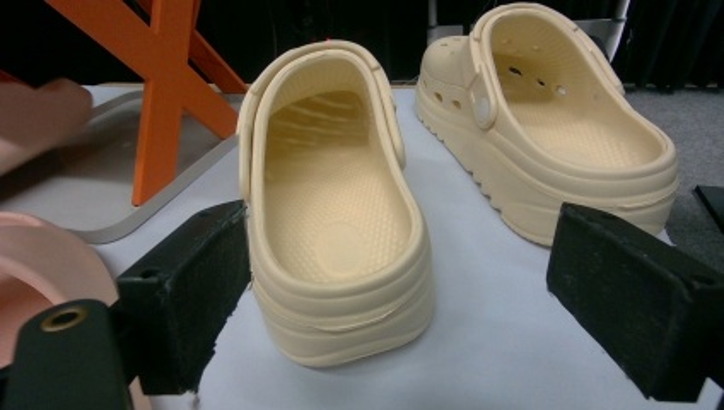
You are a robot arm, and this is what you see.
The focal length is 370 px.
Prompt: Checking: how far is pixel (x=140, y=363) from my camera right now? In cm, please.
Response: ~6.6 cm

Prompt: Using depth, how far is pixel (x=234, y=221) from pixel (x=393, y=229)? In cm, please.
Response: ~10.4 cm

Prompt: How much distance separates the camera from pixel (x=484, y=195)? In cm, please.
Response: ~25.8 cm

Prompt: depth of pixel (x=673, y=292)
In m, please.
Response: ~0.062 m

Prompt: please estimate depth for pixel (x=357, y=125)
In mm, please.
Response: ~295 mm

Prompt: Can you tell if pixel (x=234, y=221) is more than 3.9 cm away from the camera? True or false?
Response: true

